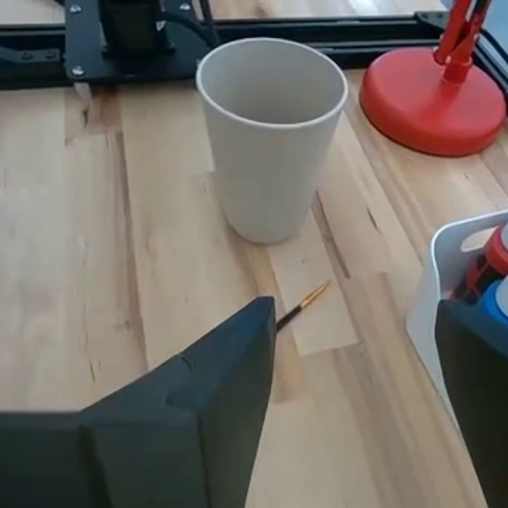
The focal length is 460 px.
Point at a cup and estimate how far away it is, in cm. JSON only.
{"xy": [271, 134], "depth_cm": 24.5}
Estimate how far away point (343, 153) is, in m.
0.417
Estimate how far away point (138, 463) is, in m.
0.043
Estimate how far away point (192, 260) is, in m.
0.328
